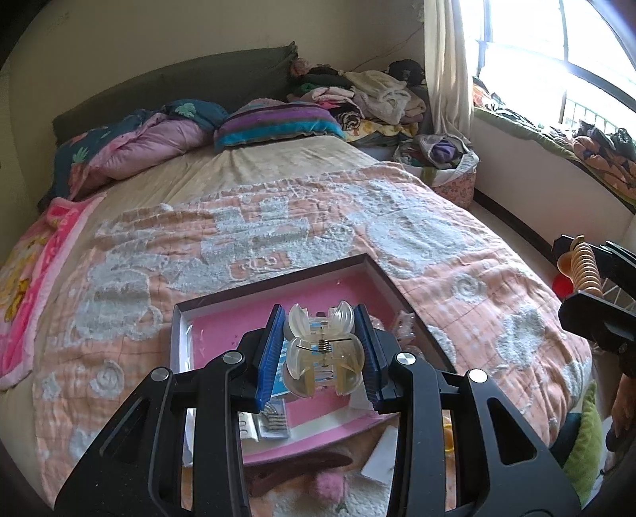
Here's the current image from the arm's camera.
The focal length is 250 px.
how far apart point [255, 155] and point [245, 426]
[A] 1877 mm
[B] 926 mm
[C] 457 mm
[D] 3804 mm
[B] 926 mm
Point [449, 63] to point [456, 235], how far?
[A] 1105 mm
[B] 1589 mm
[B] 1589 mm
Please tell me the depth of point [449, 63] as seen from the camera.
[A] 5323 mm
[B] 1132 mm
[C] 2454 mm
[B] 1132 mm
Where along the depth axis is point [245, 426], counting from the camera?
[A] 44 mm
[B] 184 mm
[C] 71 mm
[D] 114 mm
[B] 184 mm
